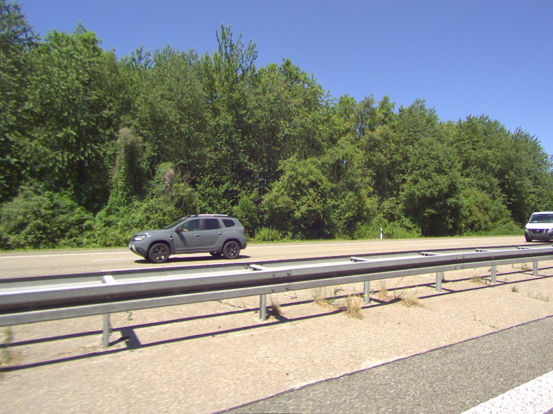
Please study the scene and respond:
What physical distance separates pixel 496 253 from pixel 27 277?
429 inches

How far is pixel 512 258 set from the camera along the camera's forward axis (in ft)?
25.1

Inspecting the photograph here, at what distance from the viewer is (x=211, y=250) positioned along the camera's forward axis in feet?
41.3

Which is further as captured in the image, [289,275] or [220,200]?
[220,200]

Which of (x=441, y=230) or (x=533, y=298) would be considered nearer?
(x=533, y=298)

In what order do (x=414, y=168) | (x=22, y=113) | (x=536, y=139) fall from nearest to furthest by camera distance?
(x=22, y=113), (x=414, y=168), (x=536, y=139)

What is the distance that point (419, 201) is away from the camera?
41.1 meters

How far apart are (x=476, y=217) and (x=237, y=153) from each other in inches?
1272

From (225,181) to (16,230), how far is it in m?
14.9

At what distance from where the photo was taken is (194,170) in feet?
97.6

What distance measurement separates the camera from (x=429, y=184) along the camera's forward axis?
40186 mm

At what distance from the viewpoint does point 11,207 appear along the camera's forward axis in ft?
69.2

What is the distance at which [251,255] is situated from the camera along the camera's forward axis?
541 inches

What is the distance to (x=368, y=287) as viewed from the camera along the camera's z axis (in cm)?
627

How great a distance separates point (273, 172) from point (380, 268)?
91.1ft

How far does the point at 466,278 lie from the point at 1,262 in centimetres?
1434

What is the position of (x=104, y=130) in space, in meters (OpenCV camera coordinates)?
(-12.86, -5.52, 25.41)

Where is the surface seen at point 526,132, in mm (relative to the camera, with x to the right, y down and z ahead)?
(44611, -12815, 60848)

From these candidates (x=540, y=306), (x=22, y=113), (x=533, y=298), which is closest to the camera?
(x=540, y=306)

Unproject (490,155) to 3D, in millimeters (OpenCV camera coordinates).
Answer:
(29739, -6918, 47426)

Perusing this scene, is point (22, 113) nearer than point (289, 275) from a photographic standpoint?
No

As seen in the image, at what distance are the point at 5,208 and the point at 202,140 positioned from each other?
14876 millimetres

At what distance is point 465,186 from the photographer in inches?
1765
